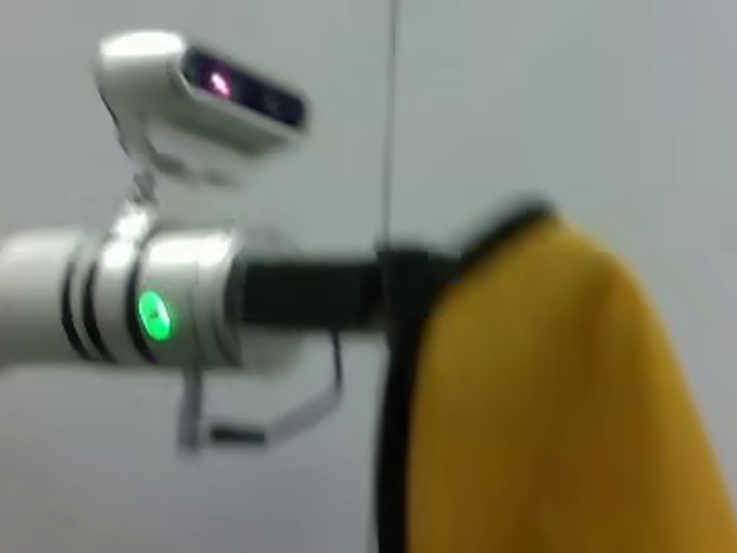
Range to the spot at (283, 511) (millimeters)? 735
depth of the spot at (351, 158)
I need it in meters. 0.792
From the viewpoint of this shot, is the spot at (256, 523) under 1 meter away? yes
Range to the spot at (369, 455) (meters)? 0.753
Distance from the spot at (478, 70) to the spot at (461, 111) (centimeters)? 3.3
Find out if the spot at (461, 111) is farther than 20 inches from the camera yes
